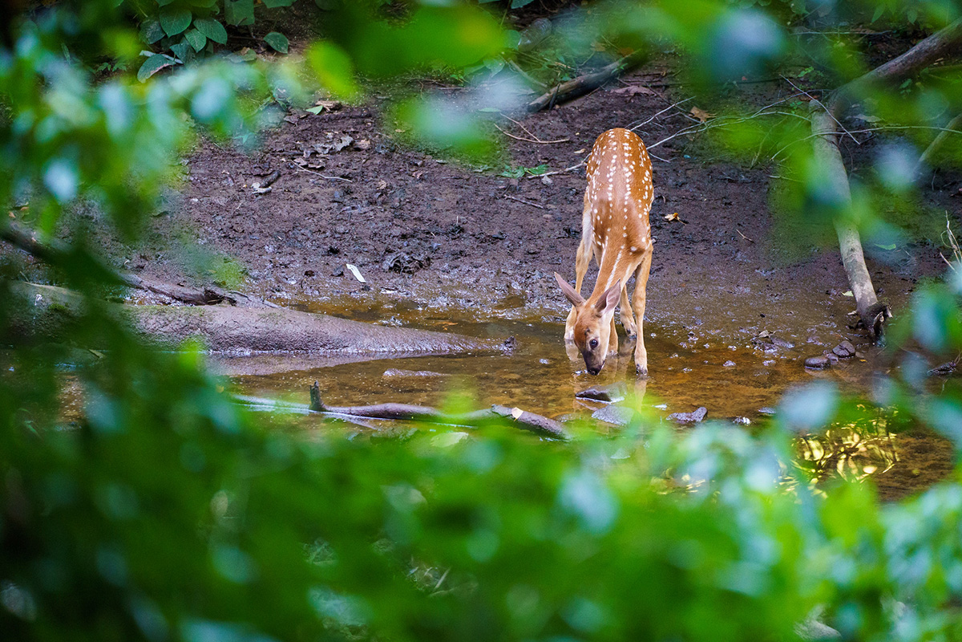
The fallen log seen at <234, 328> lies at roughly 316 centimetres from the camera.
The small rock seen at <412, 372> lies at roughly 304 centimetres from the camera.
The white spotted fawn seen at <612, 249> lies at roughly 332 centimetres from the camera.
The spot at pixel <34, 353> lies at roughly 133 centimetres from the camera.
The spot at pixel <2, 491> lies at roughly 129 centimetres from the camera.
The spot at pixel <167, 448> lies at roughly 131 centimetres from the camera.
